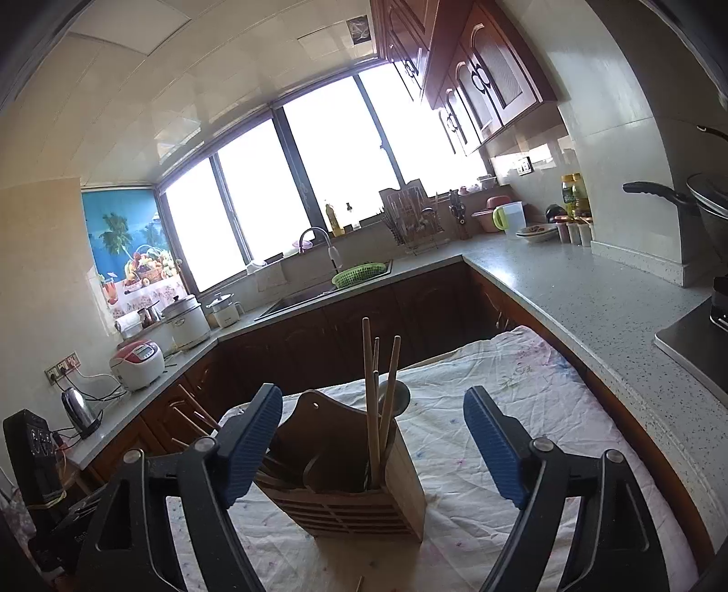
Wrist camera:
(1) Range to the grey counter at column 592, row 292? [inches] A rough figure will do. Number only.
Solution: 18
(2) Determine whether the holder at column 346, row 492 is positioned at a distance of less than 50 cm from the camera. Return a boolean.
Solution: True
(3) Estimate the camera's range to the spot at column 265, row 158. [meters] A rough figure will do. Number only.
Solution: 1.84
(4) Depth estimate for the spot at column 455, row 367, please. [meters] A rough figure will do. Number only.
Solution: 0.52
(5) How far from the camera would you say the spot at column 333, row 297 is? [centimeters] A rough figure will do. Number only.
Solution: 134
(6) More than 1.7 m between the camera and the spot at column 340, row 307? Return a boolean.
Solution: False
